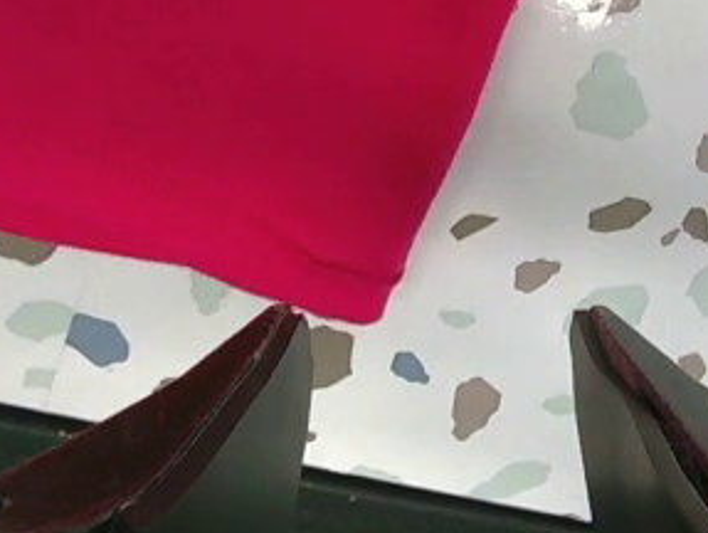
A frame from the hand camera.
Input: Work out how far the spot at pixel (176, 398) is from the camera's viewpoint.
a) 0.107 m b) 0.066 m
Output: a)
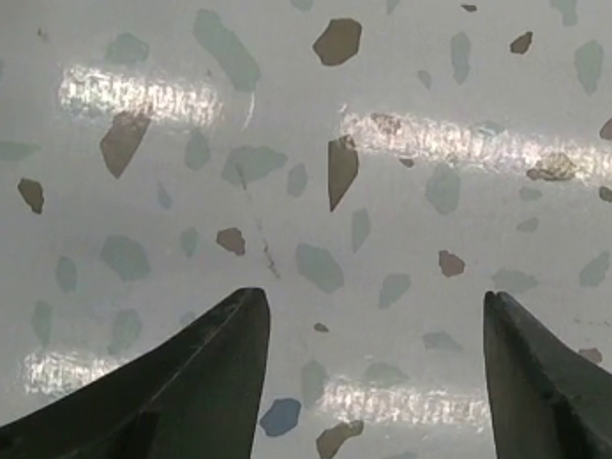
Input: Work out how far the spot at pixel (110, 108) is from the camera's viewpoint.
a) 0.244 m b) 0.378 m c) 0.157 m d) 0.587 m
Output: a)
